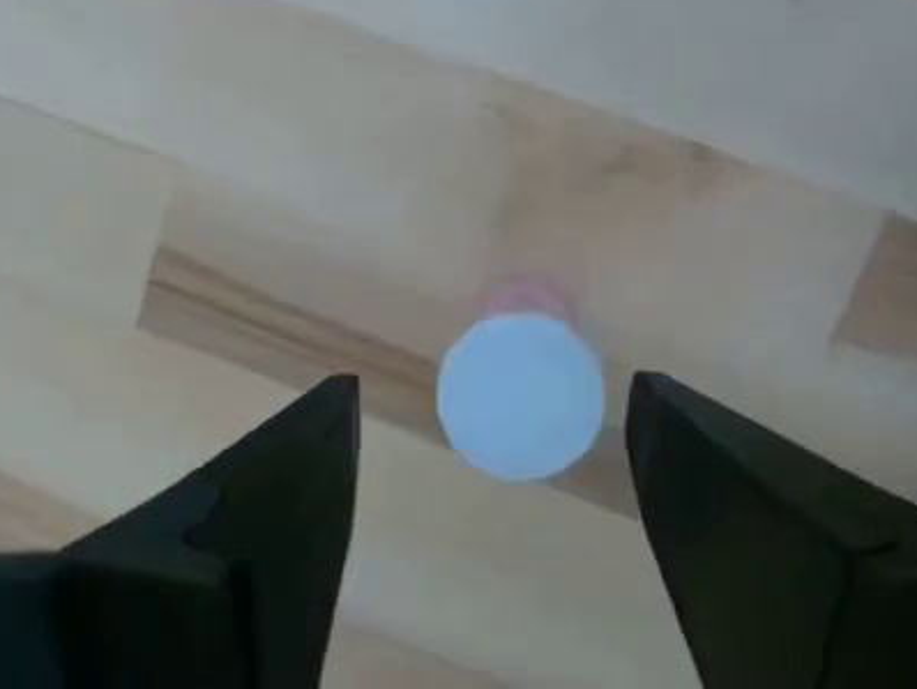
### Range to the white cap? Tell me briefly.
The camera sees the white cap at a depth of 11 cm.

